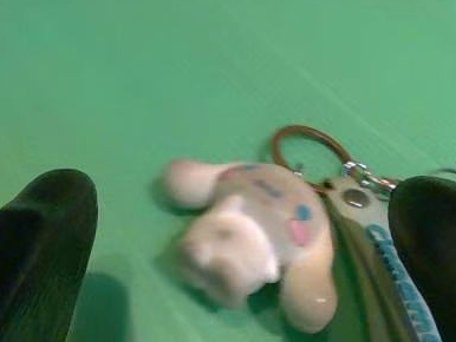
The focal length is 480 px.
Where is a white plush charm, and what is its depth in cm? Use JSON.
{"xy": [262, 231], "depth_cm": 12.4}
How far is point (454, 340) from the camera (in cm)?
7.9
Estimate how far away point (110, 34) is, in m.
0.183
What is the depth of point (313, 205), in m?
0.132
